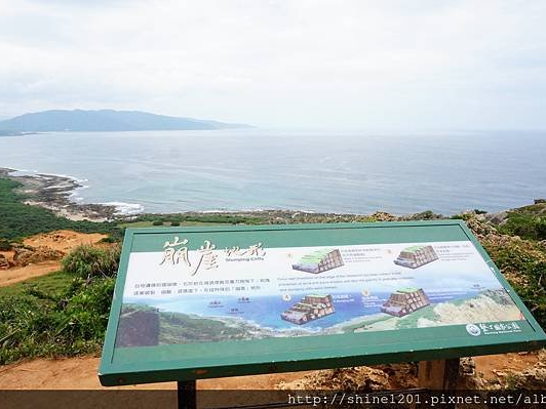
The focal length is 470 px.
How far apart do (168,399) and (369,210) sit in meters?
32.9

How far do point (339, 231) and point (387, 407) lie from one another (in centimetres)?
164

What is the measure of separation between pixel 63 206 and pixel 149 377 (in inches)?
1404

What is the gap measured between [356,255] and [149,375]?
1.47m

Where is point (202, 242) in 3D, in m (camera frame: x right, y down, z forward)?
(-0.46, 0.25, 3.03)

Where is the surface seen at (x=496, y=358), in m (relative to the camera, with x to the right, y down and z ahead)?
(2.36, 1.63, 4.97)

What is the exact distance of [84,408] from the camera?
13.3 ft

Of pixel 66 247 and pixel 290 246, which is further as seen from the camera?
pixel 66 247

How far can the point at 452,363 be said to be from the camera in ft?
9.80

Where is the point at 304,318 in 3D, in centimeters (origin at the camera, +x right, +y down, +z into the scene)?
(17, 64, 262)

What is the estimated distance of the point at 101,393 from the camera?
432cm

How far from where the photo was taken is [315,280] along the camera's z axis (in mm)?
2843

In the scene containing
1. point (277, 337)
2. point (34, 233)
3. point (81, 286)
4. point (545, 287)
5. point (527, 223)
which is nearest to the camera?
point (277, 337)

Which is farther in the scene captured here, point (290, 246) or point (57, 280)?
point (57, 280)

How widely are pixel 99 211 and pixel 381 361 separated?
3221 centimetres

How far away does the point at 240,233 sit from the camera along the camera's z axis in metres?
3.13

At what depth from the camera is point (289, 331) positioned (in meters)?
2.54

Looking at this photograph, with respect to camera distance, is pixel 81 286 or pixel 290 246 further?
pixel 81 286

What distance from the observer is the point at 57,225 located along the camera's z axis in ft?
84.8

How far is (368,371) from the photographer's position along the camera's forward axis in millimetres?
4293

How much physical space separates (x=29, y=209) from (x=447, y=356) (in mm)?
33773

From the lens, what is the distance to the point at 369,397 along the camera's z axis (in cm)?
336

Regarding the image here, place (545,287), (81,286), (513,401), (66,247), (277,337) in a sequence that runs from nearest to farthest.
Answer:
(277,337) < (513,401) < (545,287) < (81,286) < (66,247)
